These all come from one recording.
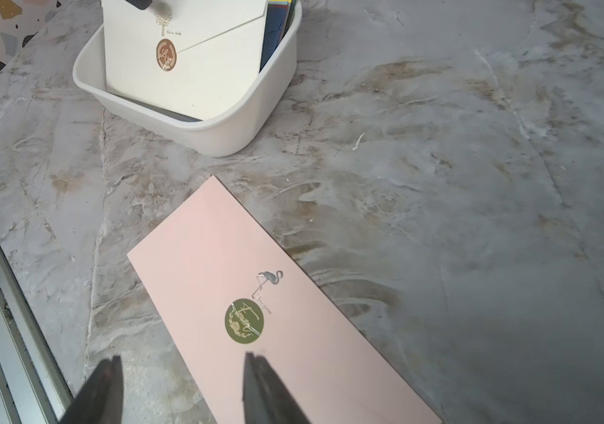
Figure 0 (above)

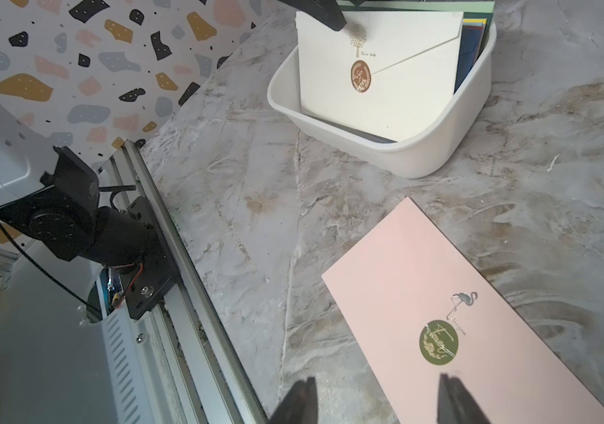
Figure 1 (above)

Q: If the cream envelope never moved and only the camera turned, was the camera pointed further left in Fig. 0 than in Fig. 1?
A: No
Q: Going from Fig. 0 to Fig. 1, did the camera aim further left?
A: Yes
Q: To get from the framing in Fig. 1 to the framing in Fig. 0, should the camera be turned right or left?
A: Right
